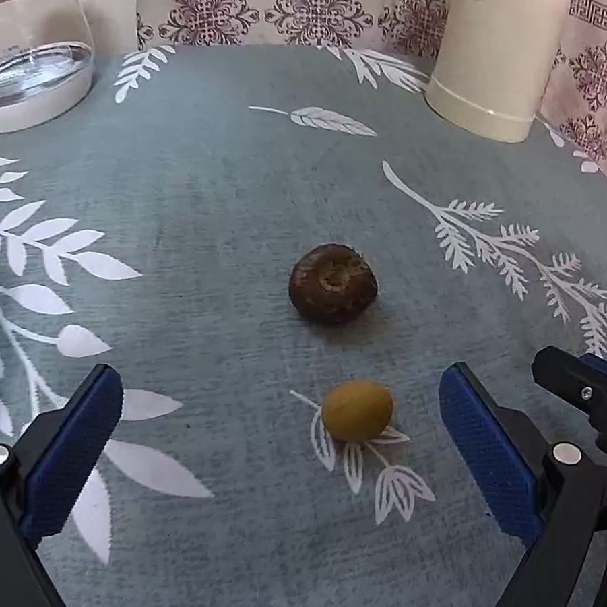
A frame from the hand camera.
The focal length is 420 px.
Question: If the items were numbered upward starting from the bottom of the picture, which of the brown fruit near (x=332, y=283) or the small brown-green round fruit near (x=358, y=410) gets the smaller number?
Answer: the small brown-green round fruit

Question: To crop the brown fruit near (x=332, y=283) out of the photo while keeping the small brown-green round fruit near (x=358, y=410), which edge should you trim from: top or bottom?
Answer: top

